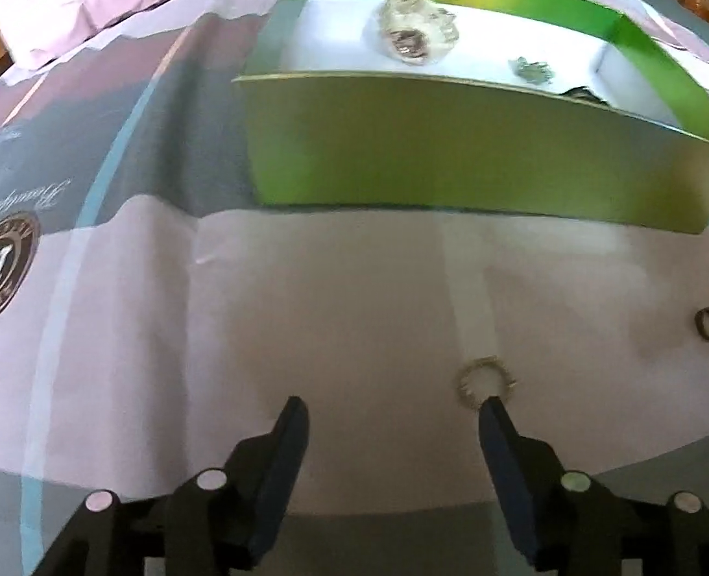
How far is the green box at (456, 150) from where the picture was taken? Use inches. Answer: Around 6.1 in.
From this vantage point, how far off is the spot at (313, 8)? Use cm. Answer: The depth is 25.9 cm.
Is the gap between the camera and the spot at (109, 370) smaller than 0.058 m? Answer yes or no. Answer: No.
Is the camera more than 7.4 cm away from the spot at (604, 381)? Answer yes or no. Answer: Yes.
